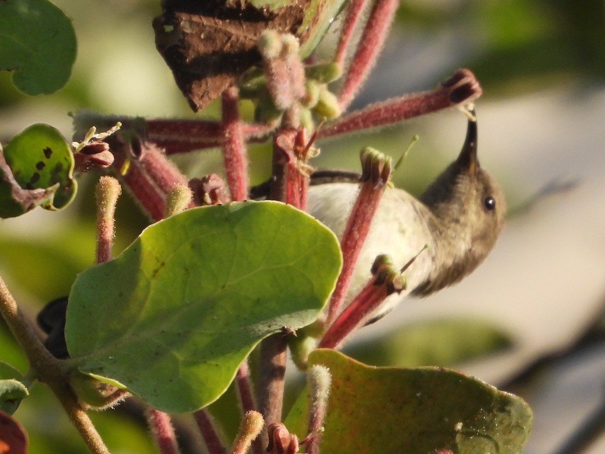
1. Estimate depth: the leaf with dark spot @ x=32, y=173. (Unit: inches)
12.7
2. Work out how far the green leaf @ x=198, y=300 is from the leaf with dark spot @ x=32, y=173. (Unit: inches)
2.1
3. Find the distance between the point at x=383, y=165 and the point at x=133, y=343. (Unit: inches)
4.2
